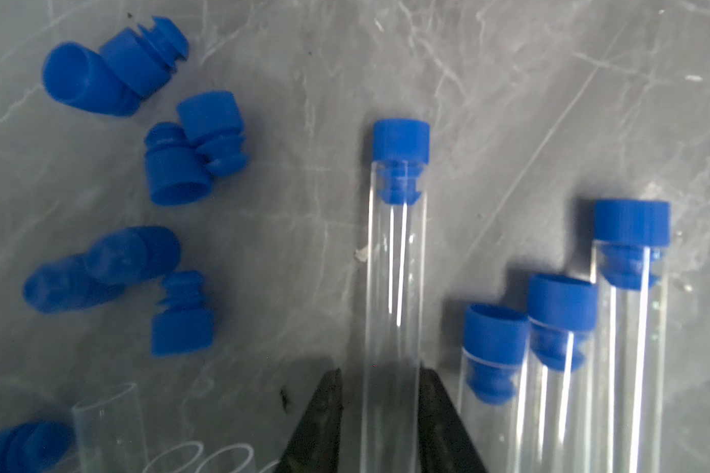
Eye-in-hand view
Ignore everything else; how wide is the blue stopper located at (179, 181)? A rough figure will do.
15 millimetres
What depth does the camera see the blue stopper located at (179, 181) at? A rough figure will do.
94 millimetres
